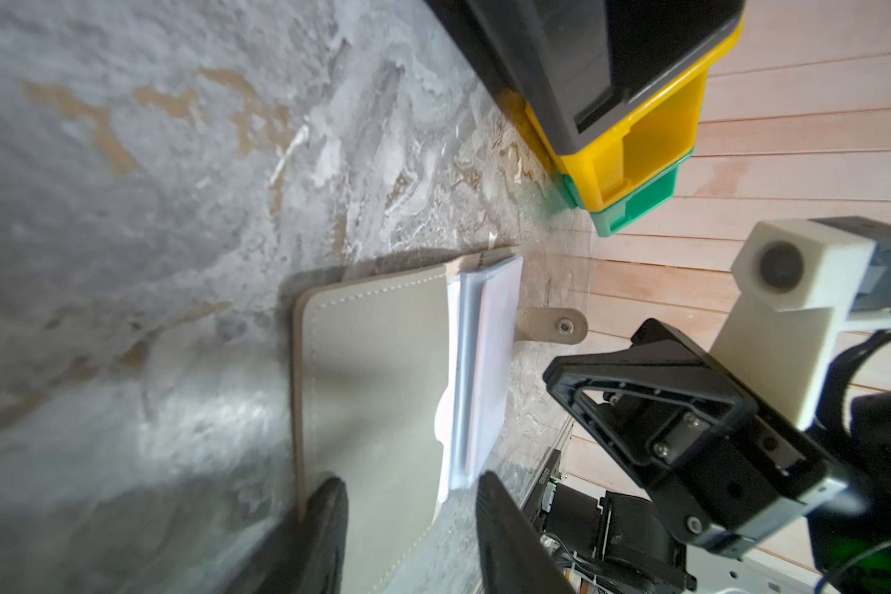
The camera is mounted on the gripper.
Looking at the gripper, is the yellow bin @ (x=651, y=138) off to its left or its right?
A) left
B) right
B
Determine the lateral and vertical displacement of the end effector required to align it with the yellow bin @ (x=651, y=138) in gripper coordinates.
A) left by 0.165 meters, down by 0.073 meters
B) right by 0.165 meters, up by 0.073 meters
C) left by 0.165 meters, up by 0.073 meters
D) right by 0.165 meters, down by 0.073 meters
B
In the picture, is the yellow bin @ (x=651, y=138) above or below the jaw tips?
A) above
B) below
A
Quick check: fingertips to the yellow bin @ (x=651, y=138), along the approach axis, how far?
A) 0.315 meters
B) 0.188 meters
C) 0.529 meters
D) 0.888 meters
B
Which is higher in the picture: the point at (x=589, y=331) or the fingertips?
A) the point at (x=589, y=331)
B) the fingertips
A
